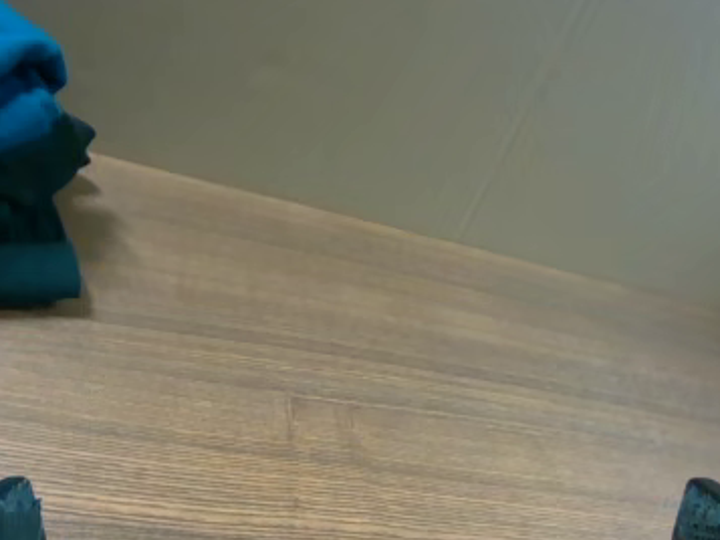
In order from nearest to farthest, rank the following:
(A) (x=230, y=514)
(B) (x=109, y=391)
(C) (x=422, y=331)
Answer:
(A) (x=230, y=514)
(B) (x=109, y=391)
(C) (x=422, y=331)

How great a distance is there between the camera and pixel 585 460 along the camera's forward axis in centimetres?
43.3

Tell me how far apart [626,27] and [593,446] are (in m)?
0.37

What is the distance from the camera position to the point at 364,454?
36.9 cm

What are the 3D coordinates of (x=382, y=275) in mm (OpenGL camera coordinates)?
(19, -5, -566)

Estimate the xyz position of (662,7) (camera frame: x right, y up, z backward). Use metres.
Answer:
(0.269, 0.234, -0.579)

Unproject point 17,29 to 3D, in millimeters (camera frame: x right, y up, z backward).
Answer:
(-197, 138, -376)

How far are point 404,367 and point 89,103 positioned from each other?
0.35 metres

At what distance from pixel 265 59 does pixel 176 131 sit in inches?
4.03

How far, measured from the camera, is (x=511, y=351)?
20.70 inches

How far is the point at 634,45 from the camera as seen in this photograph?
1.949ft

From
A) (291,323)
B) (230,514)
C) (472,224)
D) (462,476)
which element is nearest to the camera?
(230,514)

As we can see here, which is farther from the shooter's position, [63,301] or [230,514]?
[63,301]

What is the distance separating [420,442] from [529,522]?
7.6 centimetres

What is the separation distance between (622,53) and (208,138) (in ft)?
1.26

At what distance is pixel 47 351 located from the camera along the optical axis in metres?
0.36

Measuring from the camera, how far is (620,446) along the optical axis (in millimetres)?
462

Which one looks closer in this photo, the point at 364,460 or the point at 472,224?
the point at 364,460

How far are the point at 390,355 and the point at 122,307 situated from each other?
182mm

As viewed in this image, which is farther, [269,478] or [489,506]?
[489,506]

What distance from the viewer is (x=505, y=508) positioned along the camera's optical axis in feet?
1.21

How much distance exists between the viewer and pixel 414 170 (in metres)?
0.63

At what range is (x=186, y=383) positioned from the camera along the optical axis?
1.214 feet
